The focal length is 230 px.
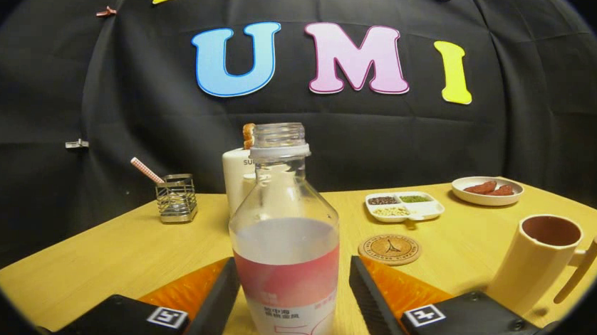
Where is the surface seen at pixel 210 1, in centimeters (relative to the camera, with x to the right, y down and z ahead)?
(-33.8, -72.6, 62.1)

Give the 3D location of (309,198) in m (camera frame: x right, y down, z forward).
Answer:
(0.006, 0.018, 0.119)

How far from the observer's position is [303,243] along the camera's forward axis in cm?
10.7

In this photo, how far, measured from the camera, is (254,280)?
0.11 meters

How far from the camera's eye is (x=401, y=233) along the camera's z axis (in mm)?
348

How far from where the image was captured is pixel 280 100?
0.69 metres

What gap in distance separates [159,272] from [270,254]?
10.59 inches

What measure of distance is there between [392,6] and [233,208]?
3.305 ft

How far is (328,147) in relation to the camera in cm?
71.7

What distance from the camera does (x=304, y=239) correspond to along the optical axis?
0.11 m

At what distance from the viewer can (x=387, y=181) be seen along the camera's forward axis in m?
0.74

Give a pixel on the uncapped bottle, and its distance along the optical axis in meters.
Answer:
(286,254), 0.105 meters

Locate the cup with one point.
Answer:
(538, 263)

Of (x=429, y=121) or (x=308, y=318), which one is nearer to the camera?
(x=308, y=318)

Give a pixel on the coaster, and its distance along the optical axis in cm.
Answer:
[390, 249], 29.7 cm

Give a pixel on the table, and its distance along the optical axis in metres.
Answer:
(122, 254), 0.284 metres

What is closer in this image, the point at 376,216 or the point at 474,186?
the point at 376,216

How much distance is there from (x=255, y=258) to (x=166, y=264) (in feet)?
0.88

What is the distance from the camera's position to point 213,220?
17.88 inches

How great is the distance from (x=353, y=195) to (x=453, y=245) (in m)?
0.32

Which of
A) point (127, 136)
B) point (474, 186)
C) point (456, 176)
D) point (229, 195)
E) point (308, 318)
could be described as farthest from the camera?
point (456, 176)
